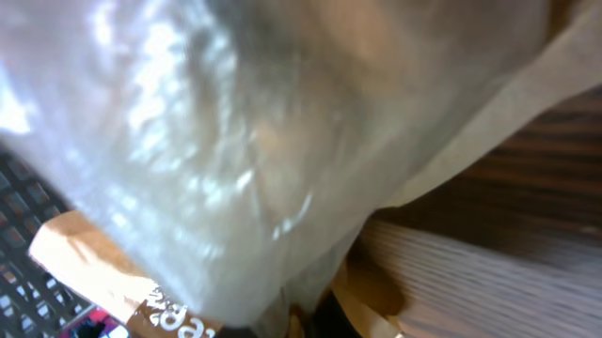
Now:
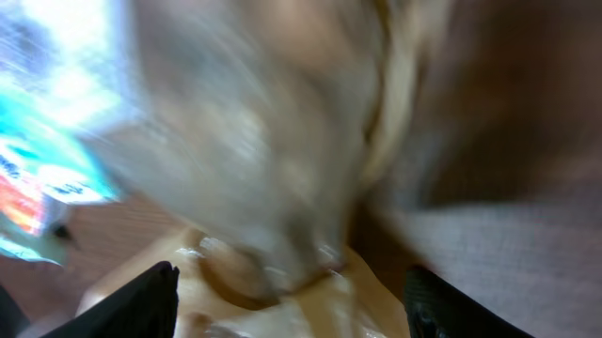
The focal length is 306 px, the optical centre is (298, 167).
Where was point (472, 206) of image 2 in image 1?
moved
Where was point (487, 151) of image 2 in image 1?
moved
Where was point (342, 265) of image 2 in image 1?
out of view
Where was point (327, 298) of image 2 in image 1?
out of view
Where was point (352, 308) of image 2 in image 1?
out of view
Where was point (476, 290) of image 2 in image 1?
out of view
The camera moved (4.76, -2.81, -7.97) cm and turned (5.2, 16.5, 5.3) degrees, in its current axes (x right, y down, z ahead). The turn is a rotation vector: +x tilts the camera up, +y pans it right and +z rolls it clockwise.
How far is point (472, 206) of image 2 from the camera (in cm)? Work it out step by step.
In image 1: it moved, so can't triangulate
Depth by eye ≈ 10.0 cm
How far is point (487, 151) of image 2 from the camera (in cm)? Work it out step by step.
In image 1: it moved, so can't triangulate
Depth by eye ≈ 9.1 cm
